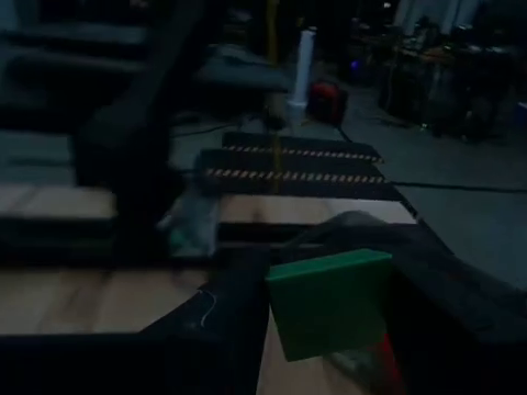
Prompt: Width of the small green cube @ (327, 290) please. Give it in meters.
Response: 0.030 m.

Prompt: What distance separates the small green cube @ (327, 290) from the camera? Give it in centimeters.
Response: 9.4 cm.

